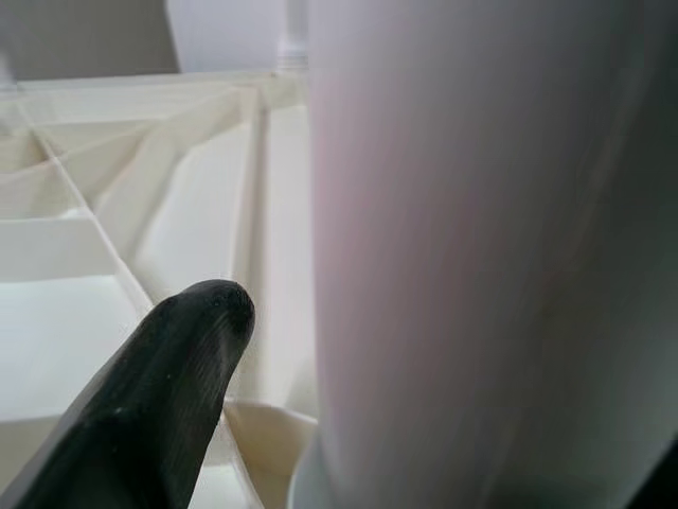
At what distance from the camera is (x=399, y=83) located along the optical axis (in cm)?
6.8

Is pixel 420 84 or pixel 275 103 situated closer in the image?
pixel 420 84

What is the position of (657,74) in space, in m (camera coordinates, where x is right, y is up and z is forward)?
(0.035, 0.019, 0.046)

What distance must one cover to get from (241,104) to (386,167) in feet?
1.15

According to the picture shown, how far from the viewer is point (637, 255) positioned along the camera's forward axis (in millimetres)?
85

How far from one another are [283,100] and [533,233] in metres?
0.37

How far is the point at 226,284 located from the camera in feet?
0.23

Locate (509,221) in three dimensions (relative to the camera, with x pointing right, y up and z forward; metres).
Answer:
(0.021, 0.003, 0.052)

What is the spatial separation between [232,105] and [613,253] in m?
0.36

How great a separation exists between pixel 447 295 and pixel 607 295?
49 millimetres

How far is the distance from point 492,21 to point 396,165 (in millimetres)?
24

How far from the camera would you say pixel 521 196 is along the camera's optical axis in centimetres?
5.1

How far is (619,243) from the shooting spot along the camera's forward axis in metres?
0.09

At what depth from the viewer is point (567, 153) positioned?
56mm

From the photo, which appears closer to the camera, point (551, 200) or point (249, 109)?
point (551, 200)

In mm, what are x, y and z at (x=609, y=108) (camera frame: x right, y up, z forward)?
(31, 16, 49)

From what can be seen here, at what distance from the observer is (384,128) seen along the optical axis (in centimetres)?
7.5

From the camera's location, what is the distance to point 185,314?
2.46 inches

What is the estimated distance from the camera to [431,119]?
6.0 centimetres

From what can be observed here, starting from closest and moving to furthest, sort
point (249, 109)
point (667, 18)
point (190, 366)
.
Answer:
point (667, 18)
point (190, 366)
point (249, 109)

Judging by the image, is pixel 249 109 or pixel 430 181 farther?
pixel 249 109

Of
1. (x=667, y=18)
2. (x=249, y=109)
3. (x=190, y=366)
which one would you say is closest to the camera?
(x=667, y=18)
